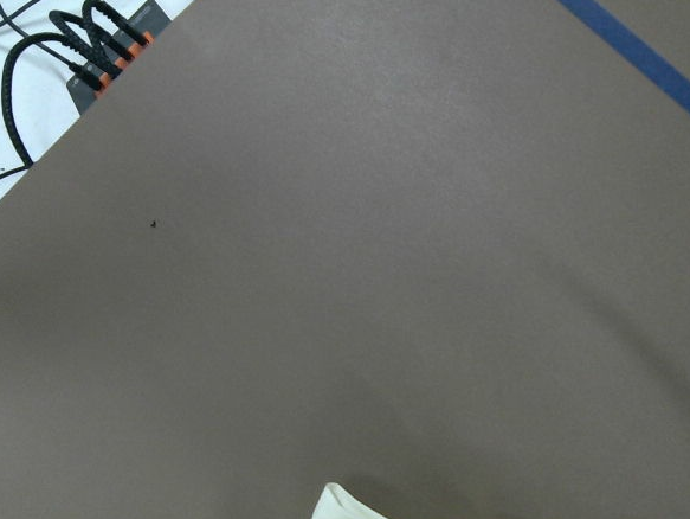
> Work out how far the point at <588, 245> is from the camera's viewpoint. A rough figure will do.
23cm
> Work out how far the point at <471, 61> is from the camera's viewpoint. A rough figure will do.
25cm
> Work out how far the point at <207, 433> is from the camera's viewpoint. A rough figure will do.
26cm
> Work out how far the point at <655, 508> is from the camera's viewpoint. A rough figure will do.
21cm
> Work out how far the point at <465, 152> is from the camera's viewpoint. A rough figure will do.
24cm
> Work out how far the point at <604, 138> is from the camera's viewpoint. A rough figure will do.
23cm
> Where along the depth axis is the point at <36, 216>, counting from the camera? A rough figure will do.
30cm
